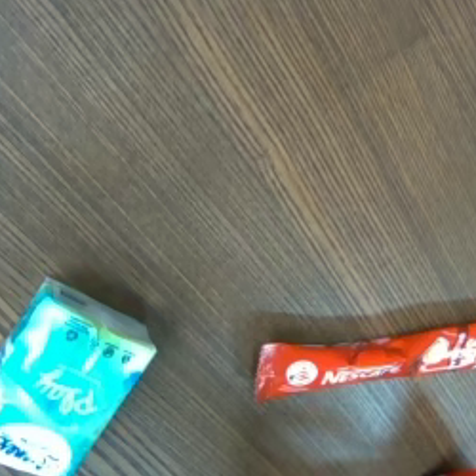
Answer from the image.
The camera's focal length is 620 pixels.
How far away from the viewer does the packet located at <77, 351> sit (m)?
0.244 metres
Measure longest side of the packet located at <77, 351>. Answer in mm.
74 millimetres
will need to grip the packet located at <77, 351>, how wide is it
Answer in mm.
53 millimetres
